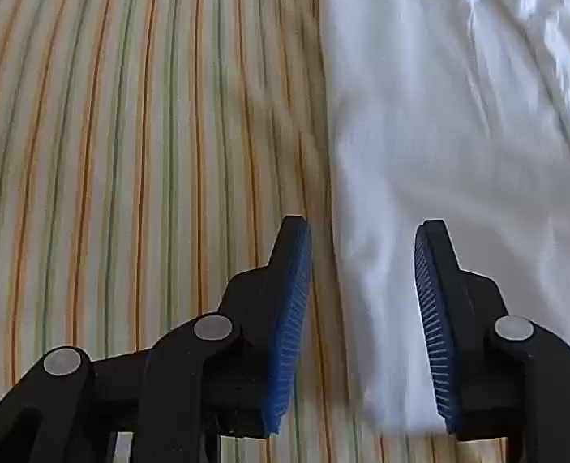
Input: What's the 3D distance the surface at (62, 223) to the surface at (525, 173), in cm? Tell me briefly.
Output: About 18.5 cm apart.
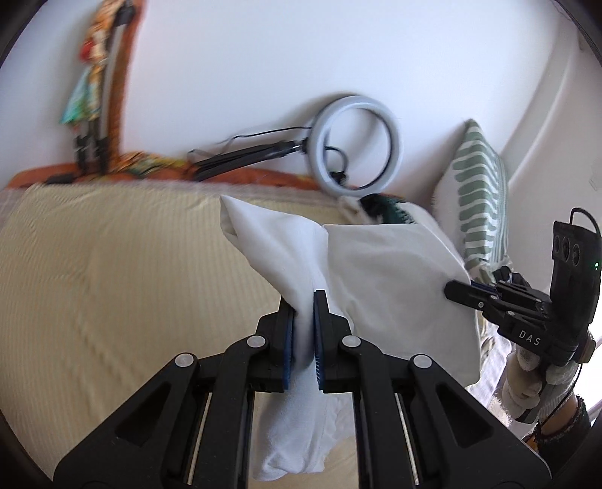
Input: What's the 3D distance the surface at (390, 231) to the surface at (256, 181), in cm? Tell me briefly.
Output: About 30.7 cm apart.
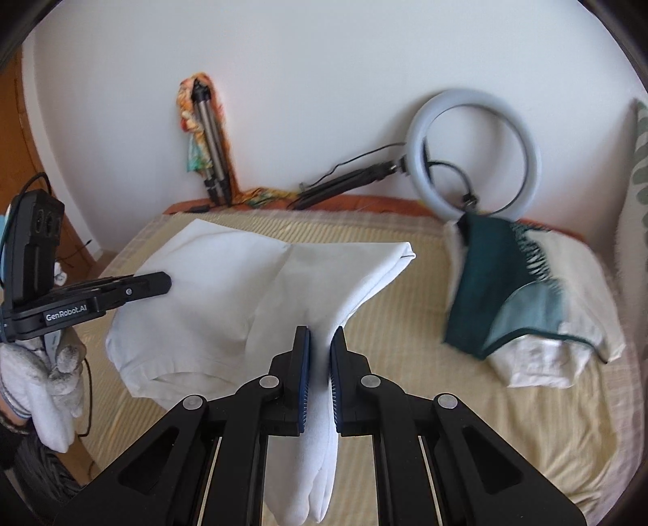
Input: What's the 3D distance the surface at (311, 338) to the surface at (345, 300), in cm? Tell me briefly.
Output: About 2.5 cm apart.
